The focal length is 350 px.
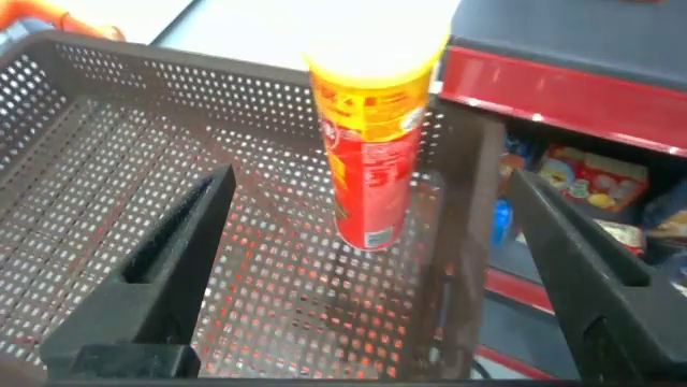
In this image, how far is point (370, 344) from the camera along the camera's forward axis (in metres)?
0.282

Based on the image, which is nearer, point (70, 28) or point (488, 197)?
point (488, 197)

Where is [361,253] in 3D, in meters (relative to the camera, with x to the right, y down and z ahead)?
(0.017, 0.051, 0.322)

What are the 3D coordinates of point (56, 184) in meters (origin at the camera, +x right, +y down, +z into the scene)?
(-0.316, -0.015, 0.383)

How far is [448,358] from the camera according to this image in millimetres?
214

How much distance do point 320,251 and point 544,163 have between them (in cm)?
48.2

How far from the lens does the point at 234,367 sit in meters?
0.281

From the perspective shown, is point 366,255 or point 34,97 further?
point 34,97

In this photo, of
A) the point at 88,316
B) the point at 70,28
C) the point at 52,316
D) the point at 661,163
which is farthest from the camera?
the point at 661,163

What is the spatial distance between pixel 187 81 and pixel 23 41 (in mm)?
205

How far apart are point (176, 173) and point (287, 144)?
0.124 meters

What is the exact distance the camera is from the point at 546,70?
0.830ft

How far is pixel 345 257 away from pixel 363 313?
2.06 inches

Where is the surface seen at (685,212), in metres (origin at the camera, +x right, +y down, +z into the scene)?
(0.500, 0.021, 0.508)

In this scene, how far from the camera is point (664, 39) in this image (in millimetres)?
252

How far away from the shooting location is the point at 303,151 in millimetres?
388

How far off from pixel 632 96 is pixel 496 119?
90 mm

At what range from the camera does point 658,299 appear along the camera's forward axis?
0.248 feet

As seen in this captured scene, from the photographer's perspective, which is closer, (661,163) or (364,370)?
(364,370)

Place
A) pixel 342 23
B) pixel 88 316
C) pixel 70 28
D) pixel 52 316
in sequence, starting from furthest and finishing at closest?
1. pixel 70 28
2. pixel 52 316
3. pixel 342 23
4. pixel 88 316

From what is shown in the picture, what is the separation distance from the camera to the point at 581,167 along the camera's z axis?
0.586 m

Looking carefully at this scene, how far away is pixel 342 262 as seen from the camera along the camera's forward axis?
31.8cm
